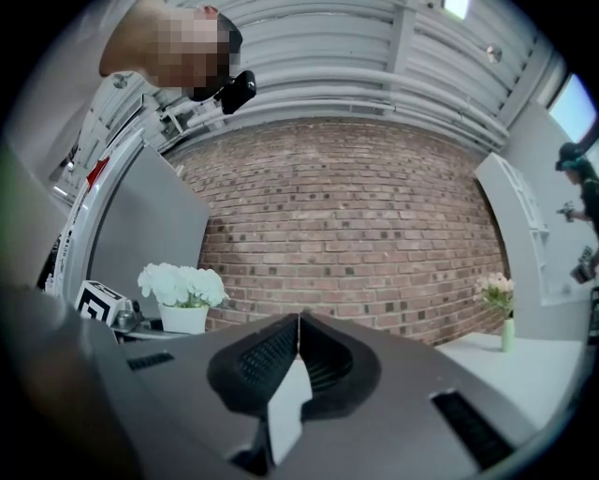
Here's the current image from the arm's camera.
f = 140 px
point (x=313, y=223) camera distance = 72.3 cm
distance point (x=313, y=223) to point (x=321, y=230) = 5.6 cm
viewer distance to point (x=321, y=230) = 70.7 cm
point (x=270, y=277) depth (from camera) = 65.6 cm
camera range to point (x=229, y=217) = 79.4 cm
point (x=261, y=176) observed depth = 87.2 cm
point (x=180, y=151) camera range = 124.1 cm
